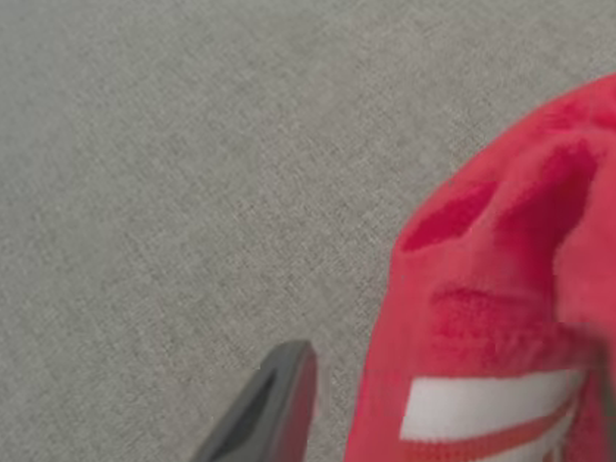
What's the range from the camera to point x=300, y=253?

Depth: 228 mm.

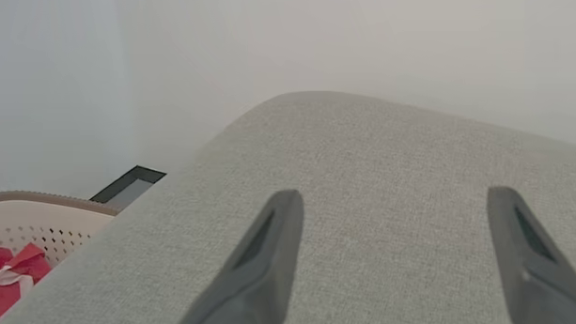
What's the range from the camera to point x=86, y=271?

Depth: 318 mm.

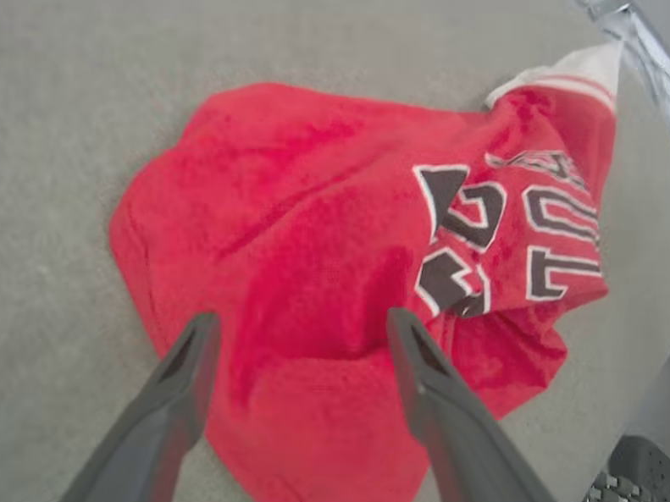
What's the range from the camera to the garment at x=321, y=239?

Depth: 174 mm.

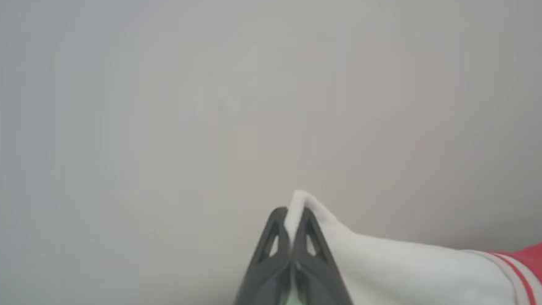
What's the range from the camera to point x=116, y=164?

Depth: 392 mm.

